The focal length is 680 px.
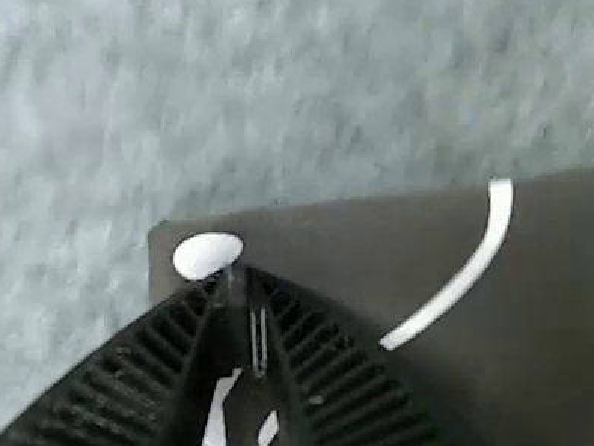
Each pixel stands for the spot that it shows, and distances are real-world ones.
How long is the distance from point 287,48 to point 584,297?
6.4 cm

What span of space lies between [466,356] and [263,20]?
0.215 ft

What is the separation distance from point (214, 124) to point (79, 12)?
0.029 metres

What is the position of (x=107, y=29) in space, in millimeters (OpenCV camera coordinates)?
(-31, -32, 111)

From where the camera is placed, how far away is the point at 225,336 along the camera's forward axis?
11.9cm

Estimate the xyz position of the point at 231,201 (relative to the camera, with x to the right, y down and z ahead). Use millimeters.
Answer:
(-11, -4, 118)

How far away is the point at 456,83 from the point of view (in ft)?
0.391

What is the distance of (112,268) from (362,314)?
0.044 m

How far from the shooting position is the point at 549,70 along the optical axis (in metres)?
0.121

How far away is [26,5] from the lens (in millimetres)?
109

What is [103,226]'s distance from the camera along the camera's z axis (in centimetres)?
11.6

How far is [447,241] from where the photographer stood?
4.60 inches

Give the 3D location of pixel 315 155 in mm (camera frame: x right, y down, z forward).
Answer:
(3, -12, 118)

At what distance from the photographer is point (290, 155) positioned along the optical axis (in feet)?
0.386

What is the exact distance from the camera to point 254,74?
114 mm

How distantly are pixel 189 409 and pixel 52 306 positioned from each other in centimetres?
3.4

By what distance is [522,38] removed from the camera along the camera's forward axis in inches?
4.69
